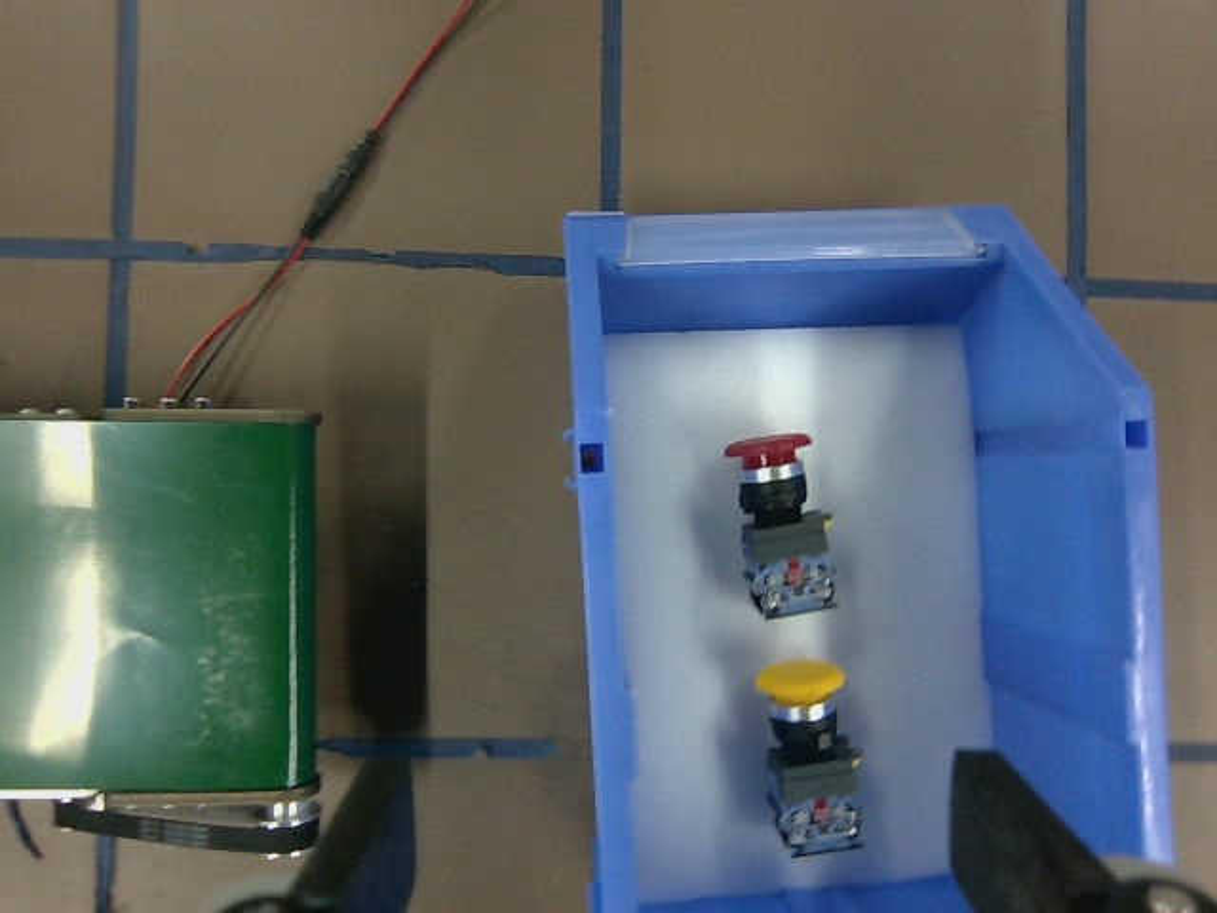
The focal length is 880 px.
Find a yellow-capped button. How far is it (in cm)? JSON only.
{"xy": [801, 683], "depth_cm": 38.1}
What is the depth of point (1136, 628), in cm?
31.2
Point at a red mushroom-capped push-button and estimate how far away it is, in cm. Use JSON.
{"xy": [757, 451], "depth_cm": 38.0}
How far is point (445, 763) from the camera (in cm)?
43.4
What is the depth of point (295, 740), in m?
0.362
